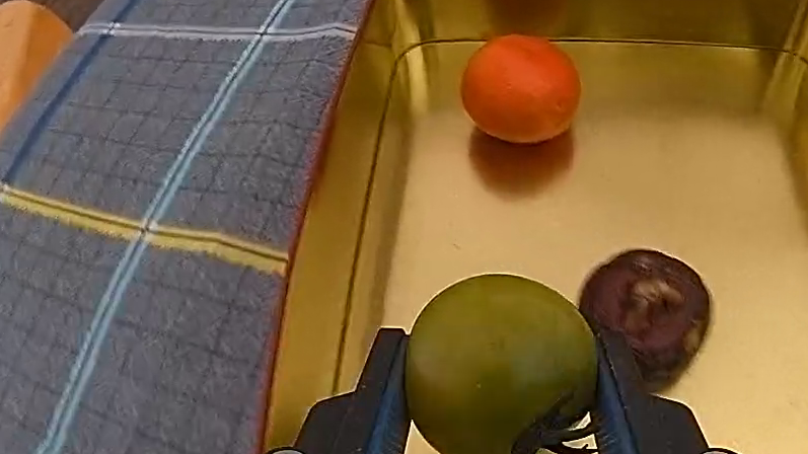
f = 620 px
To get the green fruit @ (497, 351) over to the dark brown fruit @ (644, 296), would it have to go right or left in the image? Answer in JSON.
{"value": "right"}

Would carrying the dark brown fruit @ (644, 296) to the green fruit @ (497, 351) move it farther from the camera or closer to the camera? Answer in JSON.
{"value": "closer"}

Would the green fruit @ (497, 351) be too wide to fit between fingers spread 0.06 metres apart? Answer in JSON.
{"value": false}

